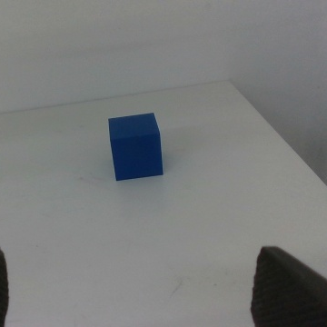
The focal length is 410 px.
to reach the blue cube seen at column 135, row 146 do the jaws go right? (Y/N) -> Y
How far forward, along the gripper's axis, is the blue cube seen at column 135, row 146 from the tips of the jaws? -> 29.4 cm
